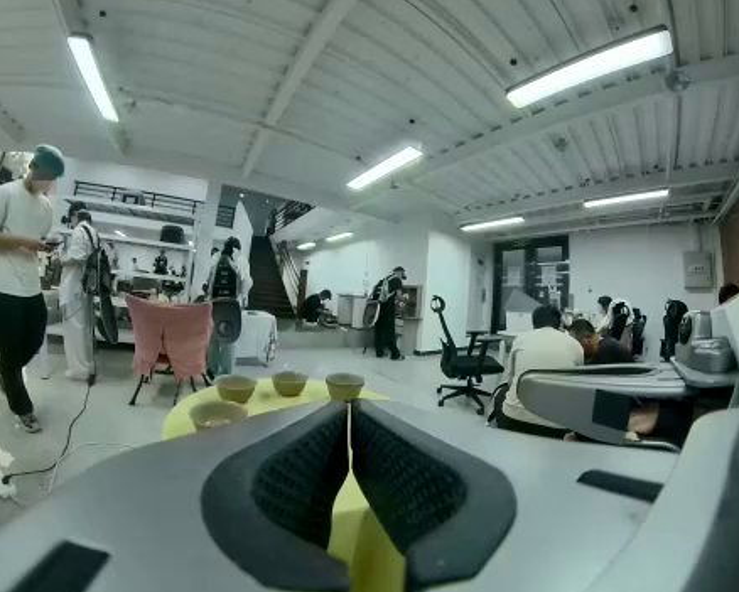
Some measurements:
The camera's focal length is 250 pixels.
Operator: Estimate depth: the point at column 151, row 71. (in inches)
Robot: 54.2 in
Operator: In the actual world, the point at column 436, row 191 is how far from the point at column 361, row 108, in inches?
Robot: 91.4 in
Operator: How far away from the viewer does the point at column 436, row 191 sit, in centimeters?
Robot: 424.8 cm
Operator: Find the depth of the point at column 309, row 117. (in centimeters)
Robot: 241.9 cm
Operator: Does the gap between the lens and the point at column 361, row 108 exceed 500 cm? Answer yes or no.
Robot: No
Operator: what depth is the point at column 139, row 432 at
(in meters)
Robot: 1.215 m
